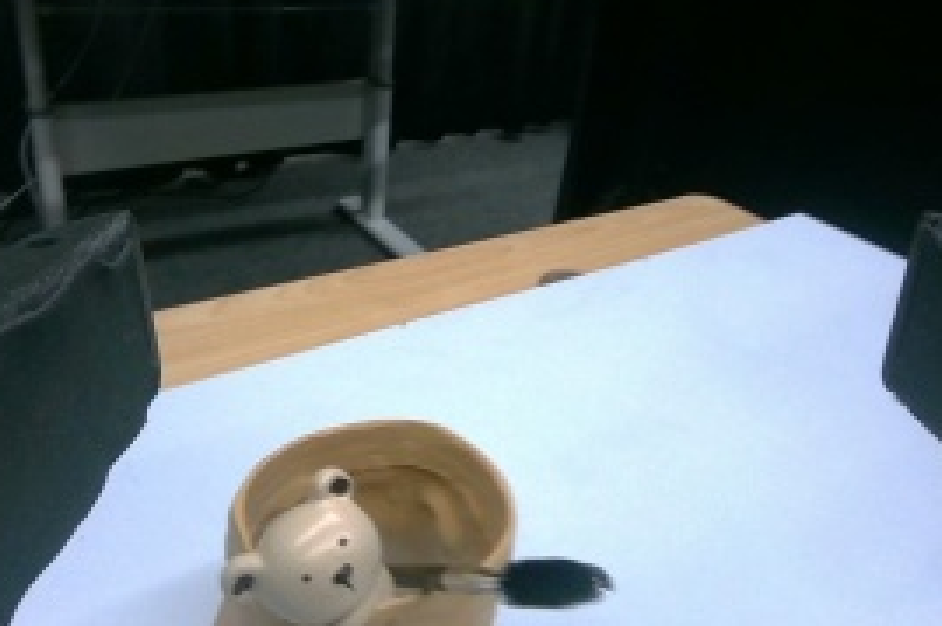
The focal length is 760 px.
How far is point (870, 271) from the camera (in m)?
0.565
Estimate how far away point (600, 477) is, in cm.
33.9
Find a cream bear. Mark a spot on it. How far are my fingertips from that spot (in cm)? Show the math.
Where the fingertips would meet: pixel (499, 236), depth ≈ 10.8 cm
Cream bear: pixel (313, 575), depth ≈ 16.1 cm
Forward = object depth - fingertip depth = 16.1 - 10.8 = 5.3 cm
Right of the fingertips ≈ -3.7 cm
Down from the fingertips ≈ 7.0 cm
Distance = √(forward² + right² + down²) = √(5.3² + (-3.7)² + 7.0²) = 9.5 cm
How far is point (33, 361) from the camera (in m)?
0.067
